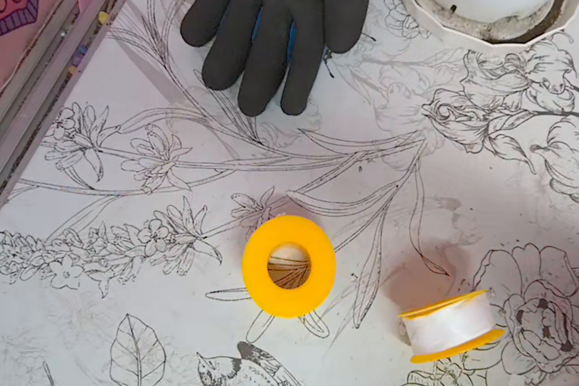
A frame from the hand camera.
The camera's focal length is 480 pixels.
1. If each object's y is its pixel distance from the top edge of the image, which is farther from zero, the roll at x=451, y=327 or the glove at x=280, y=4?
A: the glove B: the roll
B
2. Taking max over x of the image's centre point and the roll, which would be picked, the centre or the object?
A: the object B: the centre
A
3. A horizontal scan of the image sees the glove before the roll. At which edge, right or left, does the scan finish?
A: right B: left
A
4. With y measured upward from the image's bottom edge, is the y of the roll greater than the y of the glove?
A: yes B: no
B
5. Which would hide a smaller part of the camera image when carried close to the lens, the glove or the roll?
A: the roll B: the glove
A
